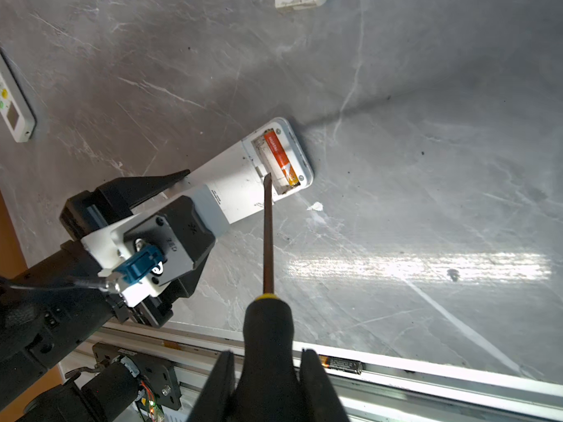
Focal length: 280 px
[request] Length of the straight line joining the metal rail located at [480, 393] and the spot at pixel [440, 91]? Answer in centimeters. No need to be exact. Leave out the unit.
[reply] 20
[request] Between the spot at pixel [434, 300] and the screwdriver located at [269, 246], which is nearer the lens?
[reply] screwdriver located at [269, 246]
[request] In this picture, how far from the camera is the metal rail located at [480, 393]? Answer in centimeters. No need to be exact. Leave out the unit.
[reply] 21
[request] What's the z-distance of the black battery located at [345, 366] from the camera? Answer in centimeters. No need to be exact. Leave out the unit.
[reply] 25
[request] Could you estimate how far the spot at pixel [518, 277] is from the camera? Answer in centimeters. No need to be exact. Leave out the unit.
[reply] 18
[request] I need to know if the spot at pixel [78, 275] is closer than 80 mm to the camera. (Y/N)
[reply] N
